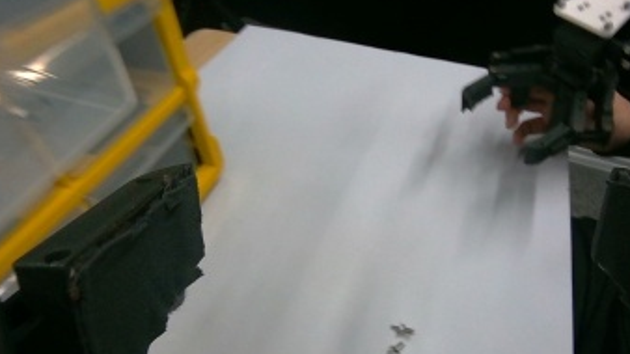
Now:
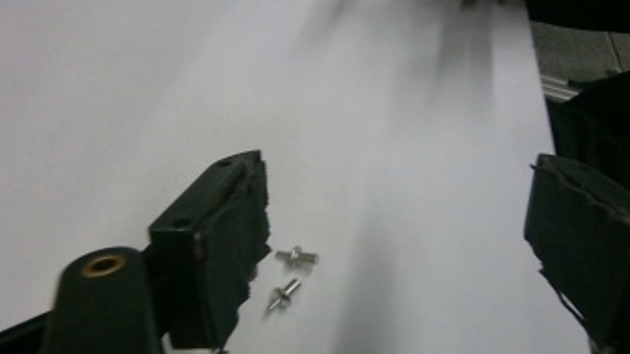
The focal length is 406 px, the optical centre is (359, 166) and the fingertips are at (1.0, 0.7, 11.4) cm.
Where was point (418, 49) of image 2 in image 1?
[482, 190]
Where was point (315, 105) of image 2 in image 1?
[414, 232]
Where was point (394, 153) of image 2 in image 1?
[461, 268]
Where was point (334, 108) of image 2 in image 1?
[425, 235]
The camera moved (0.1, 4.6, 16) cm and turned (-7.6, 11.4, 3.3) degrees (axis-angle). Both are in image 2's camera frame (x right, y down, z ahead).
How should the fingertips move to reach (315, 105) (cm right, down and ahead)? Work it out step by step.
In image 1: (414, 232)
Lens distortion: small
With the camera's turn undone = (414, 232) rotated by (7.6, -11.4, -3.3) degrees = (335, 176)
Disparity in y = 176 - 105 = 71 px
Pixels from centre = 176 - 166 = 10 px
Depth = (focal length * move down - pixels from centre * move ahead) / disparity = (406 * 4.6 - 10 * 16) / 71 = (1867.6 - 160) / 71 = 1707.6 / 71 = 24.1 cm
Right of the camera = (x - centre x) * depth / focal length = (315 - 359) * 24.1 / 406 = -2.6 cm
Down from the camera = (y - centre y) * depth / focal length = (105 - 166) * 24.1 / 406 = -3.6 cm
From the fingertips = (right, down, depth) - fingertips = (-2.6, -3.6, 24.1) - (1.0, 0.7, 11.4) = (-3.6, -4.3, 12.7) cm
If I closed now, would that point be between the fingertips? no
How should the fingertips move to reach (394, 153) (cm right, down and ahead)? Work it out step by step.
In image 1: (461, 268)
Lens distortion: small
With the camera's turn undone = (461, 268) rotated by (7.6, -11.4, -3.3) degrees = (381, 207)
Disparity in y = 207 - 153 = 54 px
Pixels from centre = 207 - 166 = 41 px
Depth = (focal length * move down - pixels from centre * move ahead) / disparity = (406 * 4.6 - 41 * 16) / 54 = (1867.6 - 656) / 54 = 1211.6 / 54 = 22.4 cm
Right of the camera = (x - centre x) * depth / focal length = (394 - 359) * 22.4 / 406 = 1.9 cm
Down from the camera = (y - centre y) * depth / focal length = (153 - 166) * 22.4 / 406 = -0.7 cm
From the fingertips = (right, down, depth) - fingertips = (1.9, -0.7, 22.4) - (1.0, 0.7, 11.4) = (0.9, -1.4, 11.0) cm
If I closed now, would that point be between the fingertips? no
